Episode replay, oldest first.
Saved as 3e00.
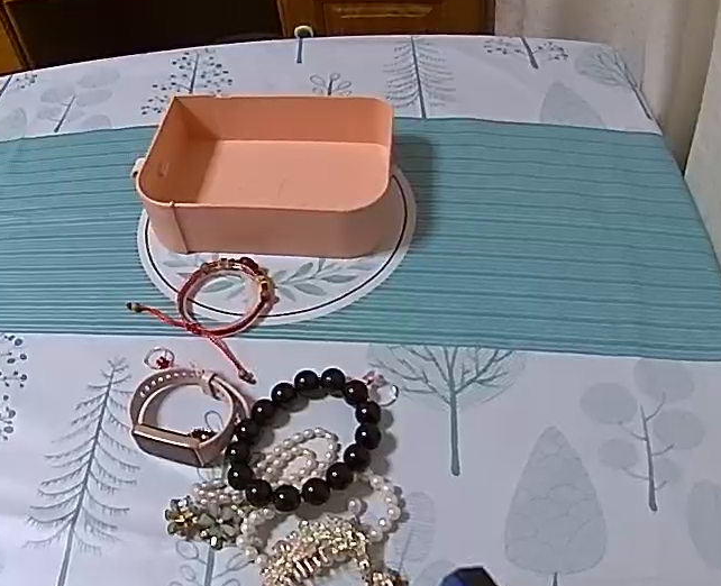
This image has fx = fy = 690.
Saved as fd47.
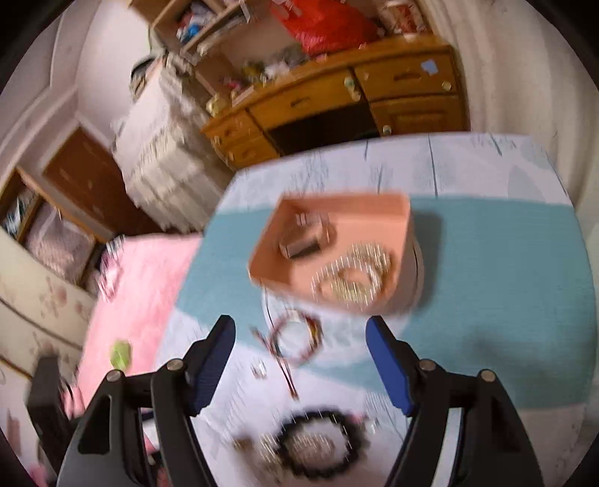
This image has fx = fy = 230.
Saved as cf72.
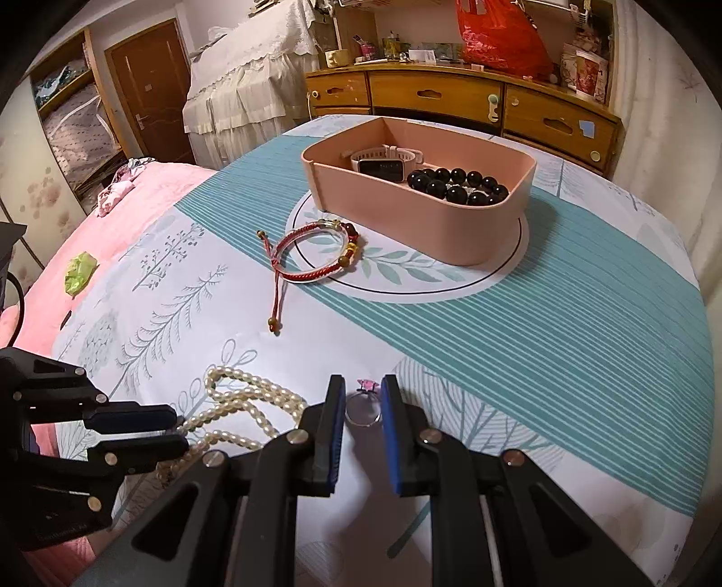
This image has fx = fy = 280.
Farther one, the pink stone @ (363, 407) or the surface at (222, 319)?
The surface at (222, 319)

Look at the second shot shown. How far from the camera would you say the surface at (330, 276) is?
25.9 cm

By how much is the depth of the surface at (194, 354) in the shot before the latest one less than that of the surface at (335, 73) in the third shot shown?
69.6 cm

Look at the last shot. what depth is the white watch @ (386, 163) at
22.3 cm

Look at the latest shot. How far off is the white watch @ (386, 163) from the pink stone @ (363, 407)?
20.4 cm

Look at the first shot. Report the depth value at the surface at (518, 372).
41.3 cm

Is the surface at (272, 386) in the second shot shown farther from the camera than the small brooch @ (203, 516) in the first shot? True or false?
False

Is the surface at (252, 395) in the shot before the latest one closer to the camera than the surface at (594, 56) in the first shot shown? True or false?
True

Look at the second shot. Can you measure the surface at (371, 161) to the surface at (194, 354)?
34.8 cm

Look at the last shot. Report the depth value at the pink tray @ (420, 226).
16.5 cm

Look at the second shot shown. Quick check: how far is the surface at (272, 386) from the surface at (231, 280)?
18.0 cm

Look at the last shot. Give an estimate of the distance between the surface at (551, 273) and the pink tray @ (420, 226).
9.8 cm

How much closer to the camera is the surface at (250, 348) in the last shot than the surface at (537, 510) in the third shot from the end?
20.2 cm

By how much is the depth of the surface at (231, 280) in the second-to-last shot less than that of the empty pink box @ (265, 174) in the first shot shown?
17.7 cm

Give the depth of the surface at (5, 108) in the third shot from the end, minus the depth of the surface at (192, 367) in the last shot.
47.6 cm

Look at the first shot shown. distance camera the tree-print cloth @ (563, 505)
35.9 cm

